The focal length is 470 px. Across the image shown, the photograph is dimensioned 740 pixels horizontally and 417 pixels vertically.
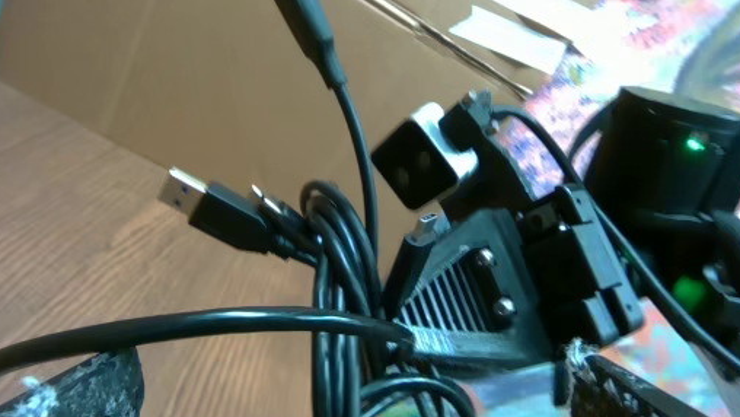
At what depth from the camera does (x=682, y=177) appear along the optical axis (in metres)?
0.228

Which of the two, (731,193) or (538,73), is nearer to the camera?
(731,193)

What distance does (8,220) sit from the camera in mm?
568

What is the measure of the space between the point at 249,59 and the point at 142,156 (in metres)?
0.274

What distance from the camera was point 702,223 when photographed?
237 mm

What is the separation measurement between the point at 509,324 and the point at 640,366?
1081 mm

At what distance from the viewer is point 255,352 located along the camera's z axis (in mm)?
615

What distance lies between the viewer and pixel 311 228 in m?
0.158

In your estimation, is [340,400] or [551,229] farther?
[551,229]

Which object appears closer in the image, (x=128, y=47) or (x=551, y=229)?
(x=551, y=229)

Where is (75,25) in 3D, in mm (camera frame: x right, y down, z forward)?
(-481, -298, 757)

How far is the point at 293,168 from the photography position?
33.44 inches

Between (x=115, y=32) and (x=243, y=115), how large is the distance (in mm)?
241

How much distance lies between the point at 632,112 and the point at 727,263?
9.1 cm

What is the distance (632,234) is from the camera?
24.1 centimetres

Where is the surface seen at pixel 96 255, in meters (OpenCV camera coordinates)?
(-0.350, 0.061, 0.599)

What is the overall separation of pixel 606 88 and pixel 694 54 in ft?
0.468

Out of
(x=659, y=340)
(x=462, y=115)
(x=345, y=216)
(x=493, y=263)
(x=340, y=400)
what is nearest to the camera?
(x=340, y=400)

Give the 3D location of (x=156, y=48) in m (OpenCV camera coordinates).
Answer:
(-0.351, -0.262, 0.768)

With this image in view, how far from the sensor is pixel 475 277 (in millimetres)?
196

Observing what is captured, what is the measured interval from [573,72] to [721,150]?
619mm

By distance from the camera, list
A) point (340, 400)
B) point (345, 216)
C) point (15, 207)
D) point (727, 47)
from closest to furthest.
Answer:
point (340, 400), point (345, 216), point (15, 207), point (727, 47)

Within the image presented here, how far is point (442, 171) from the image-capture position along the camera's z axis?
8.98 inches
